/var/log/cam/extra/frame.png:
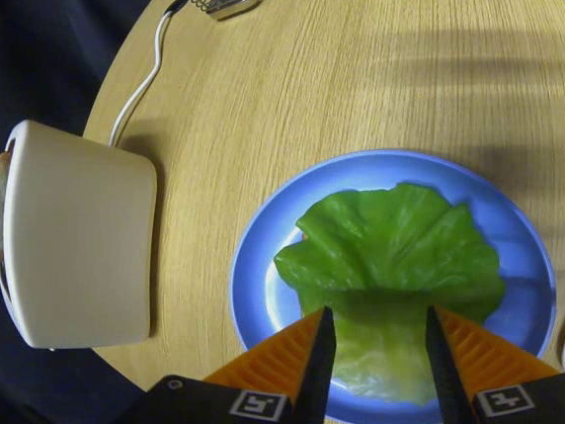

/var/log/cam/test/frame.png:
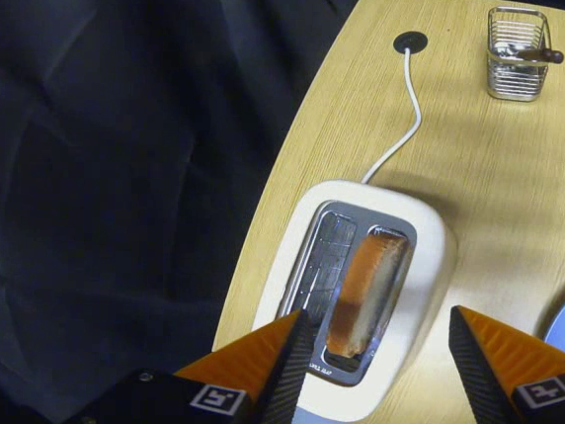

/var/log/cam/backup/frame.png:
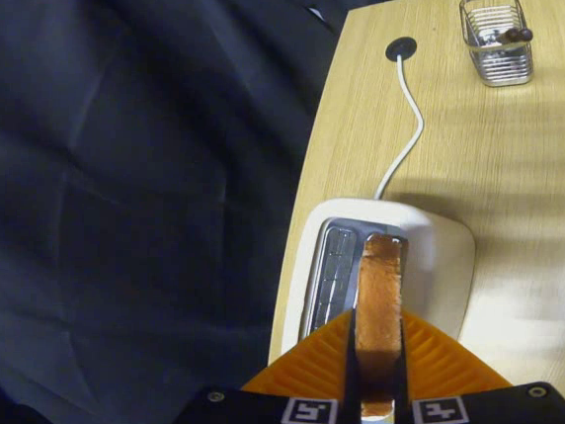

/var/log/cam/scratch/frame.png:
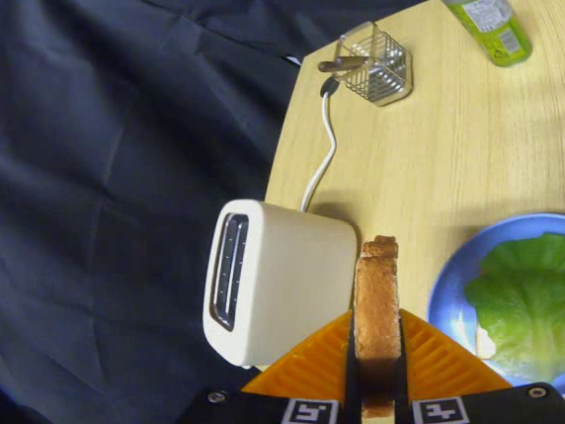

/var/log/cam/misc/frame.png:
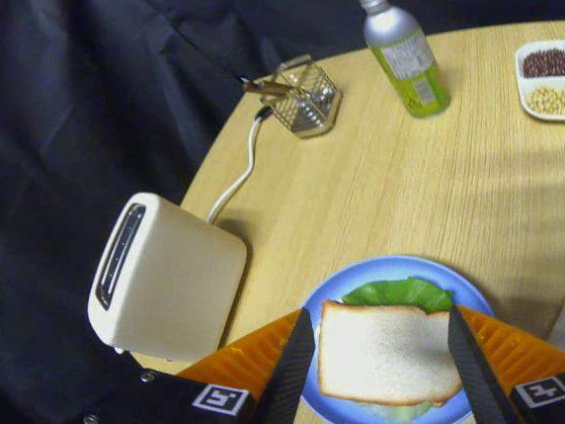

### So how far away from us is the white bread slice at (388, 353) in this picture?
221 mm

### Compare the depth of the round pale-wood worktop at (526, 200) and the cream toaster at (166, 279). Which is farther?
The cream toaster

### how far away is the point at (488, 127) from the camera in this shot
287 mm

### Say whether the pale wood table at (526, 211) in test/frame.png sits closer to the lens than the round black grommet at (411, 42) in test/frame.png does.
Yes

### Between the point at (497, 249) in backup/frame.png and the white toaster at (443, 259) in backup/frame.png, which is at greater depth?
The point at (497, 249) in backup/frame.png

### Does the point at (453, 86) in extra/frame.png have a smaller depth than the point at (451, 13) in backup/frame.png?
Yes

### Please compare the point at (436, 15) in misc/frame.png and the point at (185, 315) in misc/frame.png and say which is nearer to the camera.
The point at (185, 315) in misc/frame.png

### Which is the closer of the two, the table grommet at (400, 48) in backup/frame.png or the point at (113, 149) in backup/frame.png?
The table grommet at (400, 48) in backup/frame.png

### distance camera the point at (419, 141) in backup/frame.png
384 mm

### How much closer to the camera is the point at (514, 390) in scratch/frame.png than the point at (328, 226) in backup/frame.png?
217 mm

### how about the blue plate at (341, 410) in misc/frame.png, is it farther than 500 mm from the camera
No

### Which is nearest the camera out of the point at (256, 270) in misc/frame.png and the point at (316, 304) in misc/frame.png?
The point at (316, 304) in misc/frame.png

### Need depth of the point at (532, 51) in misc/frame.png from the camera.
276 mm

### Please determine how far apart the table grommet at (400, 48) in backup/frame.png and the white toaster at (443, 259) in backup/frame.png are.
411 mm

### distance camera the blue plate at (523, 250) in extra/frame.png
134 mm

